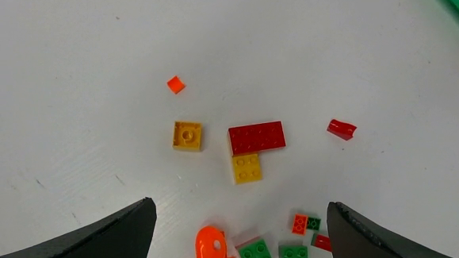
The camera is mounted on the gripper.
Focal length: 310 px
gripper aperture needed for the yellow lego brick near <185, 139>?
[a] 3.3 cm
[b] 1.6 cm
a
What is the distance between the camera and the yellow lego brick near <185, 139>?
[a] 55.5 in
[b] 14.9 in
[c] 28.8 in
b
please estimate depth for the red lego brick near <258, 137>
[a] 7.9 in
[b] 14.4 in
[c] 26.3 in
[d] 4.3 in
b
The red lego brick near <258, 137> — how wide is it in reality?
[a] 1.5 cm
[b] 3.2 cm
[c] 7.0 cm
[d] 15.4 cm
b
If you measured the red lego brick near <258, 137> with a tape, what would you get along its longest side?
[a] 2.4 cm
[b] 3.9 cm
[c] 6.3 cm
c
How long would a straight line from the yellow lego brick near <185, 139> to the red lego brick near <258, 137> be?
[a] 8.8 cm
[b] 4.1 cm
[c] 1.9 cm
a
